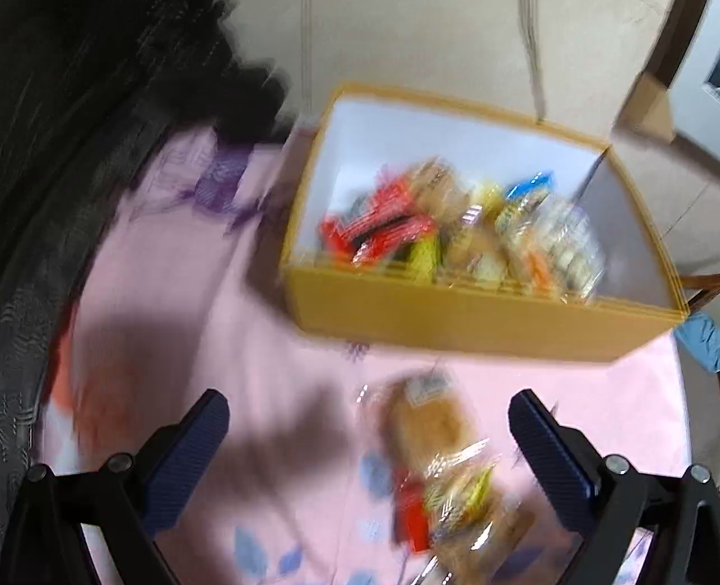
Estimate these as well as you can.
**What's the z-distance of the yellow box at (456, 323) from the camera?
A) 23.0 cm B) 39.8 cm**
A

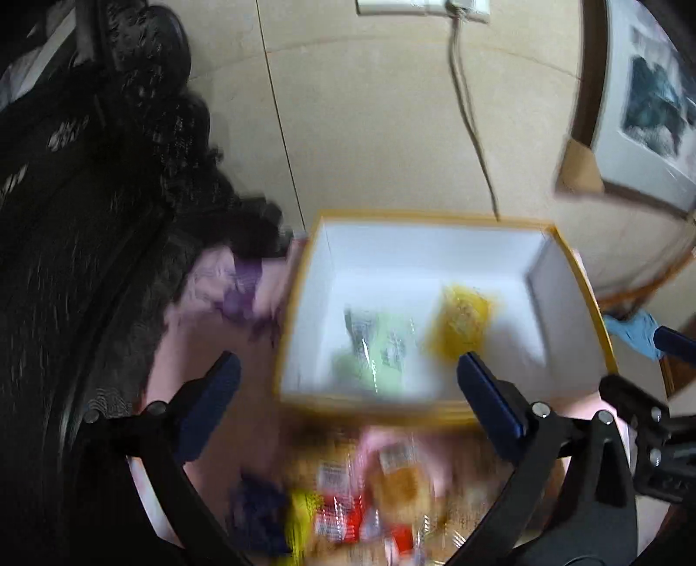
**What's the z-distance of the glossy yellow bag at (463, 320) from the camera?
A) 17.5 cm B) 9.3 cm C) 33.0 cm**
C

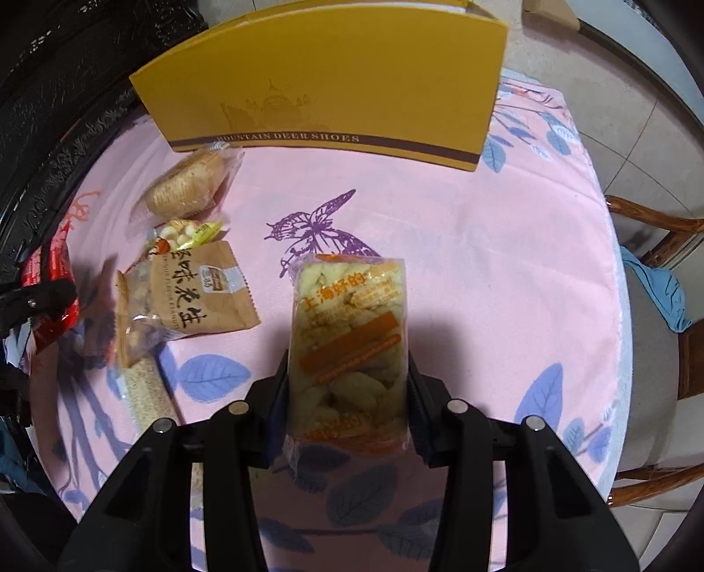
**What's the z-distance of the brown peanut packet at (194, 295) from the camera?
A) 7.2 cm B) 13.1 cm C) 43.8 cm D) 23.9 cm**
B

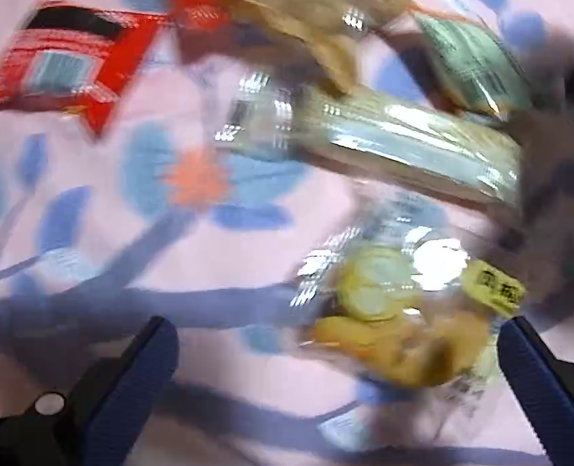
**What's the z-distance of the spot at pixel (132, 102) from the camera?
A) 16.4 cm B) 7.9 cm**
A

